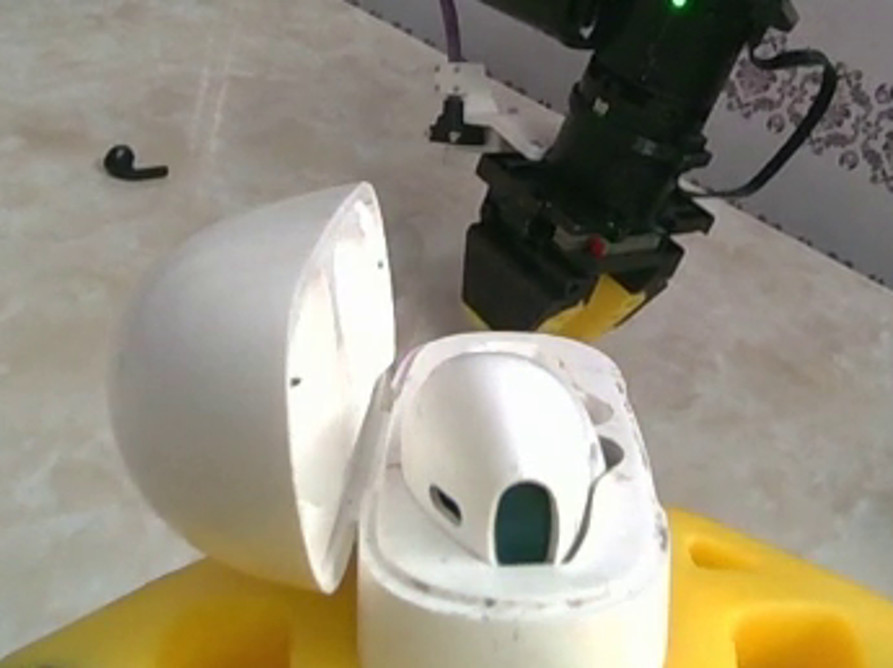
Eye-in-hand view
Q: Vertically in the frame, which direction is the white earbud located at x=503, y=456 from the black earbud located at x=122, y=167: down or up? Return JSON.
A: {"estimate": "down"}
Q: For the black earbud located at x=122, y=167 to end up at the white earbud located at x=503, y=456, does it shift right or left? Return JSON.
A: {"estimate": "right"}
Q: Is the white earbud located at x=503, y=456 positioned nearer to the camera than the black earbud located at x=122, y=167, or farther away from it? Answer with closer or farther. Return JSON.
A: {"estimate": "closer"}
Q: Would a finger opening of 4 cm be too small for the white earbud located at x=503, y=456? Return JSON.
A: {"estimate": false}
